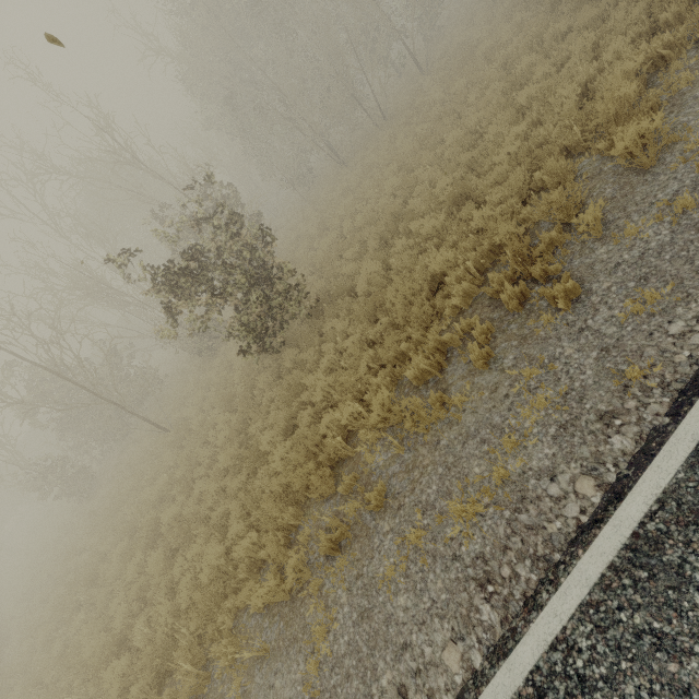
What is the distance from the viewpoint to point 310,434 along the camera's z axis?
6.85 metres

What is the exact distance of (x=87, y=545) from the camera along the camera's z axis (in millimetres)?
13664

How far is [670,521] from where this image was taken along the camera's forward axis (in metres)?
2.60

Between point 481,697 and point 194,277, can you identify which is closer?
point 481,697

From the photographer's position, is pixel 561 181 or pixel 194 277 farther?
pixel 194 277

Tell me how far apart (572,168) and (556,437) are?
454cm

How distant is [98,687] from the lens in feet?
23.8

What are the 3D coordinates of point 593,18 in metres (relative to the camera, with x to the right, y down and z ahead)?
(6.06, -8.22, 8.67)

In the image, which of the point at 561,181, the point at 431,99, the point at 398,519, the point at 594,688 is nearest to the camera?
the point at 594,688

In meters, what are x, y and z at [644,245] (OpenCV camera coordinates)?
(3.58, -1.26, 4.24)

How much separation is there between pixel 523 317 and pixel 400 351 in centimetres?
225

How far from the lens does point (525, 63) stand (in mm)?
9414

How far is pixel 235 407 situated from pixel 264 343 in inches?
116

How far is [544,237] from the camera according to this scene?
5.25 meters

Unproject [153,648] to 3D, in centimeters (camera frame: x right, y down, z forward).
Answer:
(-348, 530, 620)

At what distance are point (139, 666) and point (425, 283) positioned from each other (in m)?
8.87

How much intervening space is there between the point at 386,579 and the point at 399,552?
1.07ft

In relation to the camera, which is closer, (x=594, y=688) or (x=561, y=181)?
(x=594, y=688)

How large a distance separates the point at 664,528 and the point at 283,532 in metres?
5.16

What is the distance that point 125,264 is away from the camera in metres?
7.94

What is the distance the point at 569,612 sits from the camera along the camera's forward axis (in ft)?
8.92

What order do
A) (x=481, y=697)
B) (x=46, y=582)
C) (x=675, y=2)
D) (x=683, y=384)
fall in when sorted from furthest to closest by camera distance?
(x=46, y=582)
(x=675, y=2)
(x=683, y=384)
(x=481, y=697)

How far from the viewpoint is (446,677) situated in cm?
316
